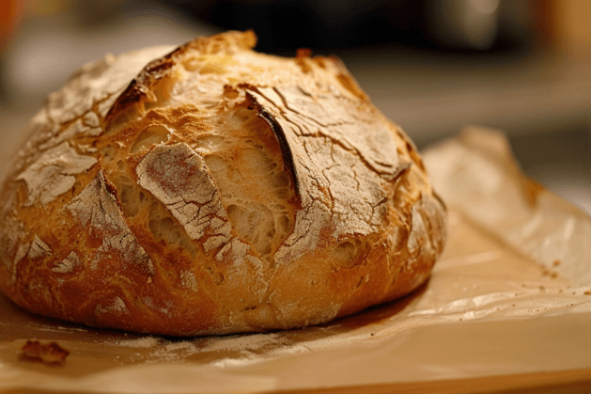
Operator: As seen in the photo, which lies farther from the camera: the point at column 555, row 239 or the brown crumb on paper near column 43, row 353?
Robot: The point at column 555, row 239 is deeper.
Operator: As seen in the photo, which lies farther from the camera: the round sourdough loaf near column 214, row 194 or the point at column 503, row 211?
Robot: The point at column 503, row 211 is deeper.
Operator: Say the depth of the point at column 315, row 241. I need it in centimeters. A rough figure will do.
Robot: I'd estimate 51 centimeters.
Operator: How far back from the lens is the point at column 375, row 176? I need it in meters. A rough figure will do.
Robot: It's 0.53 meters away.
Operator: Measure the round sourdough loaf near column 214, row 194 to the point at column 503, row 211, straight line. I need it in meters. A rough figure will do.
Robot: roughly 0.25 meters
